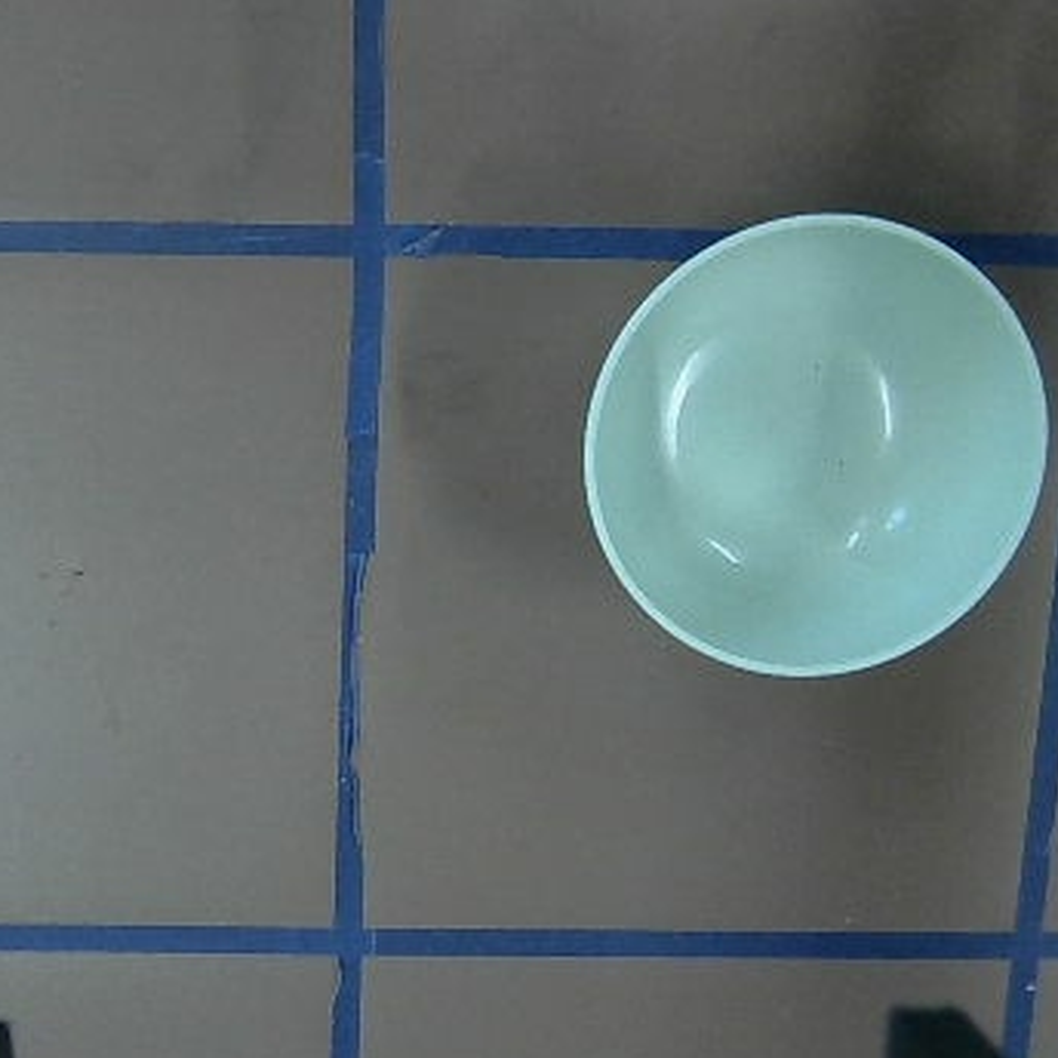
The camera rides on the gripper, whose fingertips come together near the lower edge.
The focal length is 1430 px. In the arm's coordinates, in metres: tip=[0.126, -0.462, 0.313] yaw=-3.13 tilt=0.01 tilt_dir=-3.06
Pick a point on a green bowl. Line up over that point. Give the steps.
Green bowl: at (816, 410)
Spot straight below the gripper: (361, 600)
Gap right in the picture: about 0.149 m
Gap up in the picture: about 0.059 m
Picture right, in the arm's axes = (cos(yaw), sin(yaw)) = (cos(-3.13), sin(-3.13)) = (-1.000, -0.012)
Picture up, in the arm's axes = (-sin(yaw), cos(yaw)) = (0.012, -1.000)
Move = gap right * picture right + gap up * picture up = 0.149 * (-1.000, -0.012) + 0.059 * (0.012, -1.000) = (-0.148, -0.061) m
New position = tip + move = (0.126, -0.462) + (-0.148, -0.061) = (-0.022, -0.523) m
Distance to move = sqrt((-0.148)^2 + (-0.061)^2) = 0.160 m
Lined up to begin with (within 0.02 m)? 0.160 >= 0.02, so no
